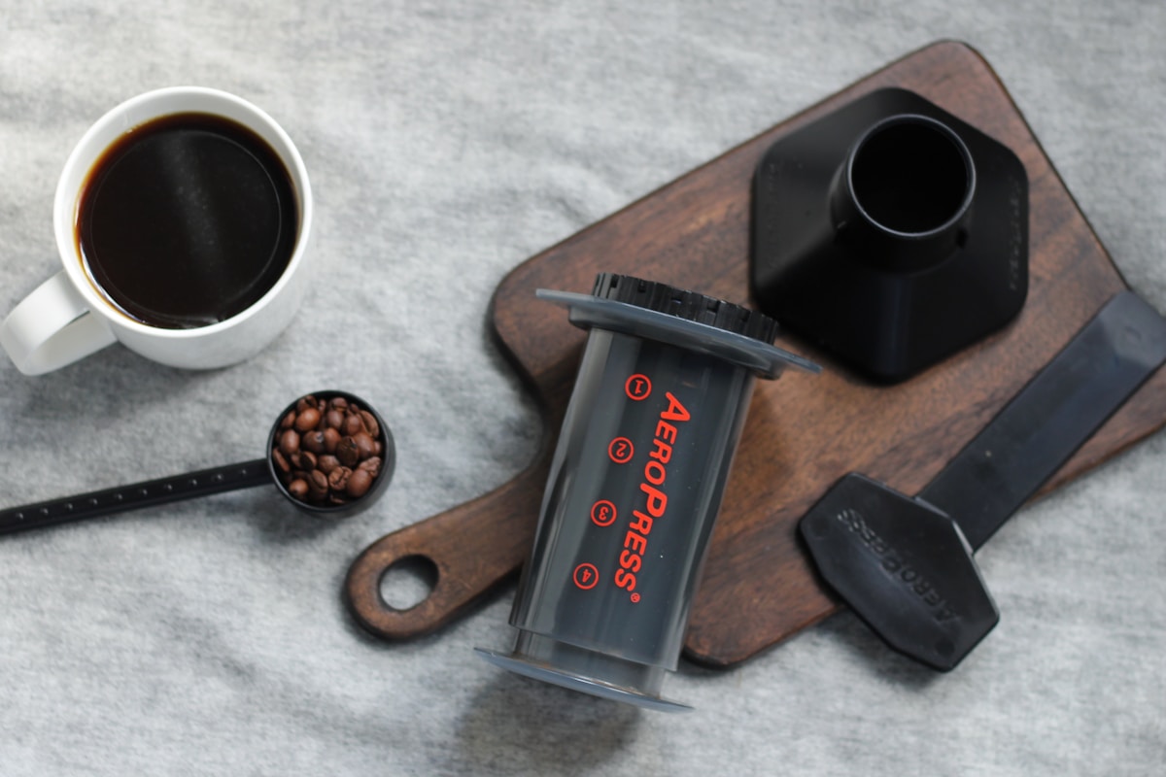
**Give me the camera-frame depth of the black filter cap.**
0.521 m.

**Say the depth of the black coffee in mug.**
Depth: 0.559 m.

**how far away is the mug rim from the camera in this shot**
0.557 m.

